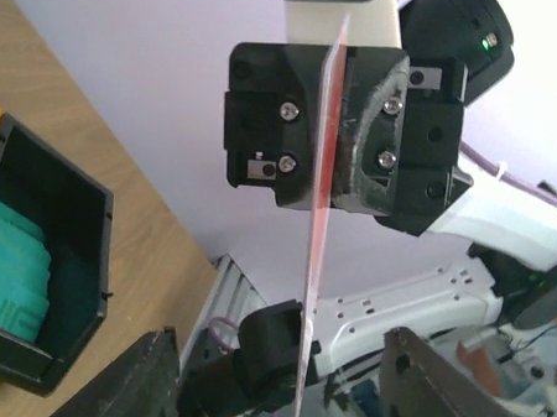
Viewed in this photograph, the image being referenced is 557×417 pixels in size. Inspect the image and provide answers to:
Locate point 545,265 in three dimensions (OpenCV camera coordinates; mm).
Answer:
(246, 52, 451)

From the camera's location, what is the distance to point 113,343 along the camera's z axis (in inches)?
18.59

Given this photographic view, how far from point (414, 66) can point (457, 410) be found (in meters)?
0.172

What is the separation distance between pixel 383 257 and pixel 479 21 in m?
0.589

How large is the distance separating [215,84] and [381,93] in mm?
594

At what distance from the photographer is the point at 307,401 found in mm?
788

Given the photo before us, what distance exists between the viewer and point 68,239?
1.444ft

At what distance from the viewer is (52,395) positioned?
382 millimetres

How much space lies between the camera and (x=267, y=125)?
0.699 feet

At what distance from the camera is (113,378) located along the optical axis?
74 millimetres

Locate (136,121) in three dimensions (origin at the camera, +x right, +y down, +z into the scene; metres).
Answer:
(-0.219, -0.134, 0.743)

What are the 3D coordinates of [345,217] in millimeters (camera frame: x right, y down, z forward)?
(108, 13, 781)

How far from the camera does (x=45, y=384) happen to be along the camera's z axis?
339mm

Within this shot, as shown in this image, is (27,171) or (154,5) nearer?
(27,171)

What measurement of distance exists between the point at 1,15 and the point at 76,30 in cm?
11.5

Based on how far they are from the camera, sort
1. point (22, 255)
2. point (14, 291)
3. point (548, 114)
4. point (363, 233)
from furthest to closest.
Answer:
point (363, 233)
point (548, 114)
point (22, 255)
point (14, 291)

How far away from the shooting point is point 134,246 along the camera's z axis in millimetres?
594

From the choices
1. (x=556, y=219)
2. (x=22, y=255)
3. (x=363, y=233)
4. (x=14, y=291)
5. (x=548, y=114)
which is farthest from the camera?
(x=363, y=233)

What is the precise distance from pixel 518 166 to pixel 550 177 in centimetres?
5.4

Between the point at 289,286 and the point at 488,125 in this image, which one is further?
the point at 289,286

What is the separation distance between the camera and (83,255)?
412 millimetres

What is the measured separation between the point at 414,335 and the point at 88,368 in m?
0.408
